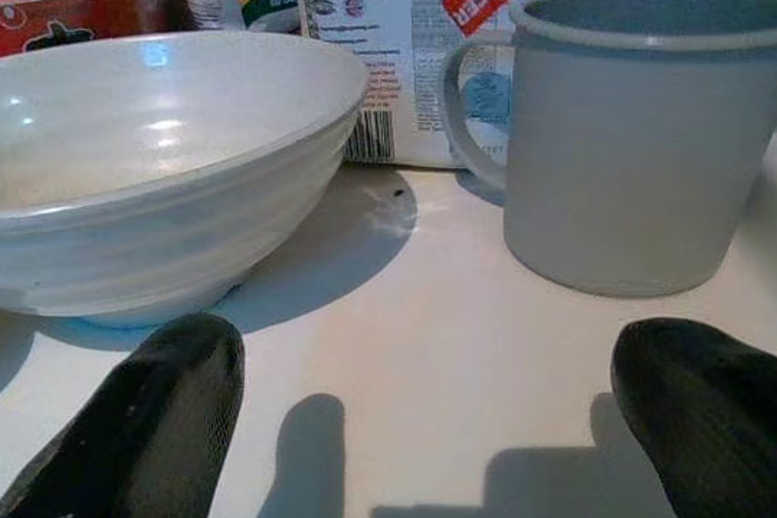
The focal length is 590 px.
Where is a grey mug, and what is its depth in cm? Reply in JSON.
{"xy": [648, 128], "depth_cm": 15.3}
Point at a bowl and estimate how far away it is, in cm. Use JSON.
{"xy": [128, 170], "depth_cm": 24.2}
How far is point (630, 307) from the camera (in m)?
0.182
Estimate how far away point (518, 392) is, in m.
0.154
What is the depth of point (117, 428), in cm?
6.5
